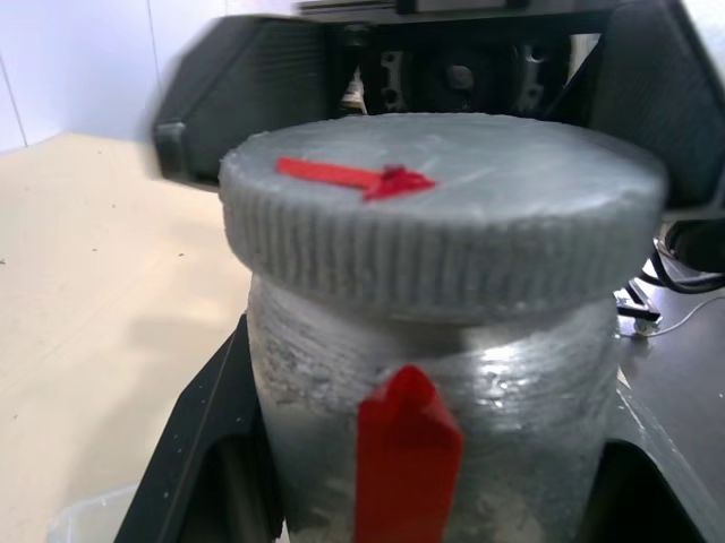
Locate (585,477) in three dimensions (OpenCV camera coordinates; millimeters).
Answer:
(31, 28, 61)

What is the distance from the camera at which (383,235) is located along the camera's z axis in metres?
0.052

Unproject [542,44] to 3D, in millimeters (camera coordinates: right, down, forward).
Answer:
(39, -49, 95)

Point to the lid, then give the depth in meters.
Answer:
[441, 215], 0.051 meters

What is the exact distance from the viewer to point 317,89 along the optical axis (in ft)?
0.311

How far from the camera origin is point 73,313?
32.4cm

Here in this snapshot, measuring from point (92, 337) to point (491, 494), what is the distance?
319 mm

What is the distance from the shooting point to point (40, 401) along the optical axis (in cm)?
25.5

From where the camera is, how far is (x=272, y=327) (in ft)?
0.193

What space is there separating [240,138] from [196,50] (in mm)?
13

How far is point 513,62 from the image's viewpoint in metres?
0.099

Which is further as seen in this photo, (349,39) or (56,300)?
(56,300)

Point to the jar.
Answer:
(432, 431)

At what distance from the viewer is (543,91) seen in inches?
3.99

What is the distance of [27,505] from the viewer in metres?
0.203

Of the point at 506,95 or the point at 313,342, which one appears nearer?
the point at 313,342

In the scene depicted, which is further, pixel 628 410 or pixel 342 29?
pixel 342 29

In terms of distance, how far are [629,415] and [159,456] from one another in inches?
2.55
